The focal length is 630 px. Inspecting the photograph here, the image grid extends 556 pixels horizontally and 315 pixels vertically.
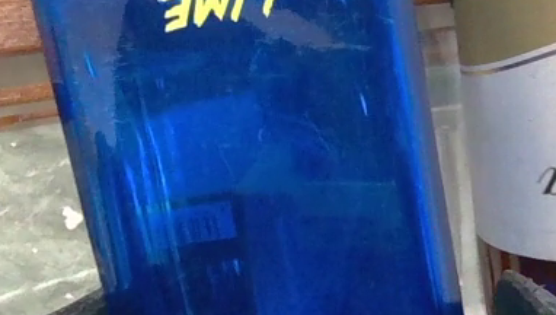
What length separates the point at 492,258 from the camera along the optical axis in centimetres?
15.9

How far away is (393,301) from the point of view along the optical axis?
0.331ft

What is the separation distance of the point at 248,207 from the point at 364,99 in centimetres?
2.5

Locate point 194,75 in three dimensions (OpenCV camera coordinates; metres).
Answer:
(-0.012, -0.012, 0.098)

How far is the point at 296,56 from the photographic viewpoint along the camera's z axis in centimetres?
9.8

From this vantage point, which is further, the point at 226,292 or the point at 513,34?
the point at 513,34

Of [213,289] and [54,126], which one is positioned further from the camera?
[54,126]

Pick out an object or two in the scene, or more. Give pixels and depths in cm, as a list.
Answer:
- blue bottle (252, 219): 9.9 cm

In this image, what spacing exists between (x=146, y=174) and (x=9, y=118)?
0.273 m

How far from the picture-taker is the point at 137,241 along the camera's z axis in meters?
0.100

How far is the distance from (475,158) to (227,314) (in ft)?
0.267

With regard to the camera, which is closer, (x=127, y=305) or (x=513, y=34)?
(x=127, y=305)

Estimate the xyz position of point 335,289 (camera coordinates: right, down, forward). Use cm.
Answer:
(0.9, 2.1, 10.0)

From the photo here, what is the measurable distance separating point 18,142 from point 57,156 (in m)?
0.022

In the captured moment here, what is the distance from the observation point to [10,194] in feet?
1.239

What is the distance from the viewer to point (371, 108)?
99 mm

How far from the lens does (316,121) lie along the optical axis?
99mm

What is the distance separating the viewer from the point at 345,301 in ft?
0.328
